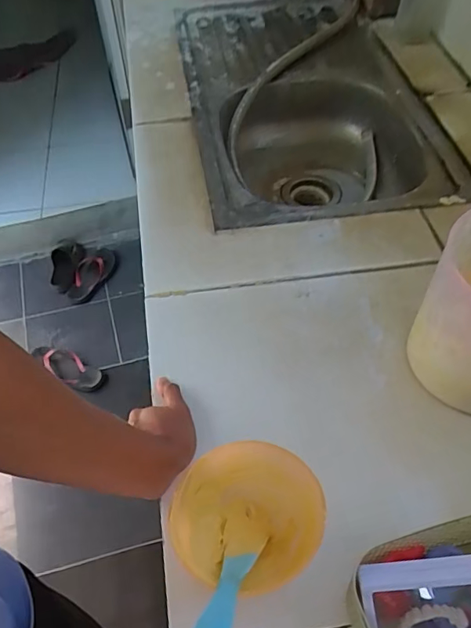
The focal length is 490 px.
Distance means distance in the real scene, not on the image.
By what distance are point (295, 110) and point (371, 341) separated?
0.576 m

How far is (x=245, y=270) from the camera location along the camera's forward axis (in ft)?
2.118

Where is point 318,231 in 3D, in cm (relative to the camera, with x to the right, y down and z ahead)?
(11.2, -10.8, 69.3)

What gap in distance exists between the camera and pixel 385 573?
33.3 centimetres

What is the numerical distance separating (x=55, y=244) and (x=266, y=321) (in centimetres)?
146.1

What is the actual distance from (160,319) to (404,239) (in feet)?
1.128

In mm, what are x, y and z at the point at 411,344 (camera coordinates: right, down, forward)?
(194, 36, 546)

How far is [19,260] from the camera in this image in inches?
71.23

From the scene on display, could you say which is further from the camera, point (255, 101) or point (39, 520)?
point (39, 520)

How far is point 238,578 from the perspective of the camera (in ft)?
1.099

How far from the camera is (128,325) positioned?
1620 millimetres

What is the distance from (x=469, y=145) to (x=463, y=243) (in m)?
0.350

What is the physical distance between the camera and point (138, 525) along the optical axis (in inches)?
51.55

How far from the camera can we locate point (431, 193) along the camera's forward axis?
0.755m

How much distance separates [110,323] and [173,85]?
88.6 cm

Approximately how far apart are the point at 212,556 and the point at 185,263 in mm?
379

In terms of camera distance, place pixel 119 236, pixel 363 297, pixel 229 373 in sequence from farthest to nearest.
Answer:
pixel 119 236 → pixel 363 297 → pixel 229 373

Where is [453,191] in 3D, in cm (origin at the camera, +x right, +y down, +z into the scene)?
(31.8, -17.4, 75.8)

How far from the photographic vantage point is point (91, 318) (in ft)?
5.460

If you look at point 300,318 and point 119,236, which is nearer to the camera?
point 300,318

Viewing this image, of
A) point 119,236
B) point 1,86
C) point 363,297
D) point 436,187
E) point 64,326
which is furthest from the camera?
point 1,86

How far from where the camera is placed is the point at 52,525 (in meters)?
1.280

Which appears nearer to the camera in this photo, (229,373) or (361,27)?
(229,373)
